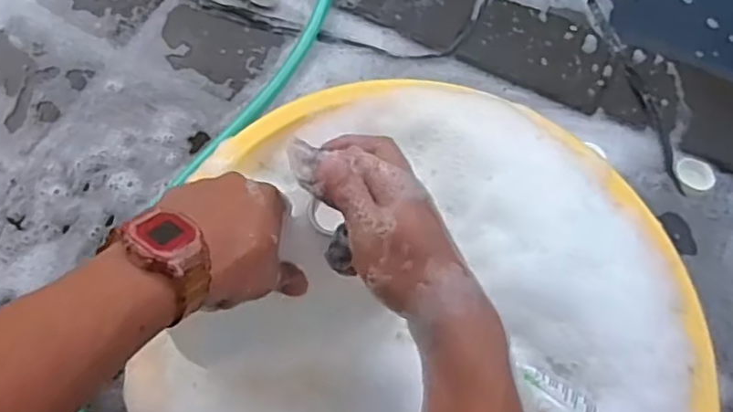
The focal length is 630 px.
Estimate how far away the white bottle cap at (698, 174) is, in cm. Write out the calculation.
Endpoints: (676, 174), (715, 174)
True span ≈ 5.0 cm
Apparent span = 715 − 676 = 39 px
Distance = focal length × true span / apparent span = 630 × 5.0 / 39 = 80.8 cm
